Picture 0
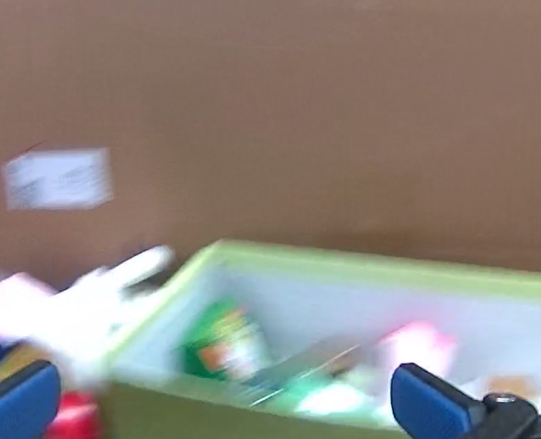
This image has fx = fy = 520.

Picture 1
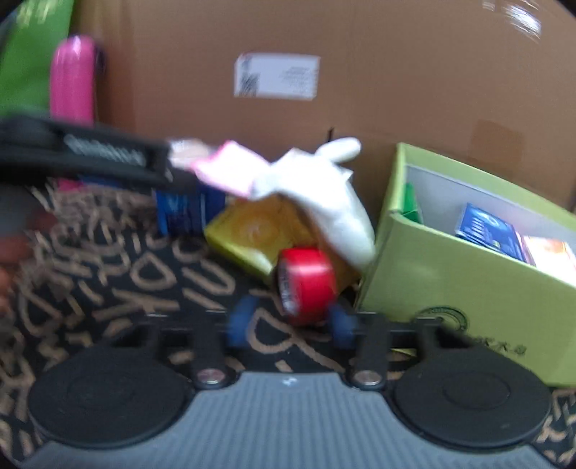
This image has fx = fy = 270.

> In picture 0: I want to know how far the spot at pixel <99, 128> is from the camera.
13.4 inches.
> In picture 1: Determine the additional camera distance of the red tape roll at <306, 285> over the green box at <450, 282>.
1.5 inches.
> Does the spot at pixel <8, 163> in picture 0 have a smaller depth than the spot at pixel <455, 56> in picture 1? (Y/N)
N.
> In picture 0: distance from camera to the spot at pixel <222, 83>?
12.7 inches.
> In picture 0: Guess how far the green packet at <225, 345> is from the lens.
12.6 inches.
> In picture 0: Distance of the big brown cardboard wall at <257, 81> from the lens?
12.6 inches.
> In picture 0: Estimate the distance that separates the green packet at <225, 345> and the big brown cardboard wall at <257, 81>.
6.6 inches.
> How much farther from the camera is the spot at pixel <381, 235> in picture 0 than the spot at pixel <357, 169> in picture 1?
3.8 inches.
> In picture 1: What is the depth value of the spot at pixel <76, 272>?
6.9 inches.
